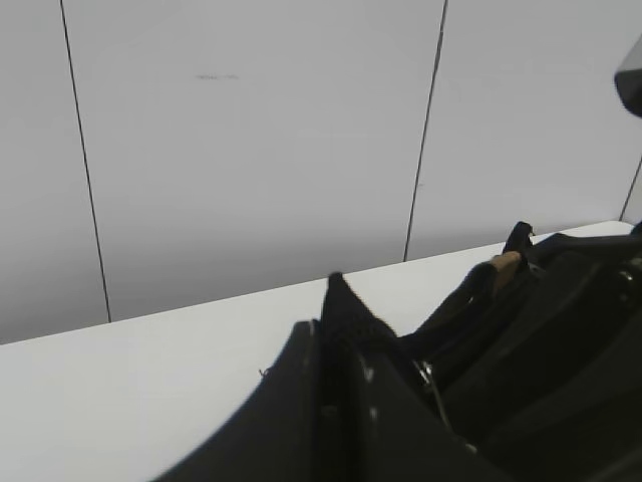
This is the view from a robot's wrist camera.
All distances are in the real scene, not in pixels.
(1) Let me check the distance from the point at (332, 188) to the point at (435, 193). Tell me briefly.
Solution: The distance is about 159 mm.
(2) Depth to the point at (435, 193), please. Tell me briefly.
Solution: That's 686 mm.
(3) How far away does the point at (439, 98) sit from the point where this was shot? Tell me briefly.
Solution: Its depth is about 622 mm.
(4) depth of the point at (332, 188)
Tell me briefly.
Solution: The camera is 622 mm from the point at (332, 188).
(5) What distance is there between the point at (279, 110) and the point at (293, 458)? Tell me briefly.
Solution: Approximately 516 mm.
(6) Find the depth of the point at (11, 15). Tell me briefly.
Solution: It's 429 mm away.
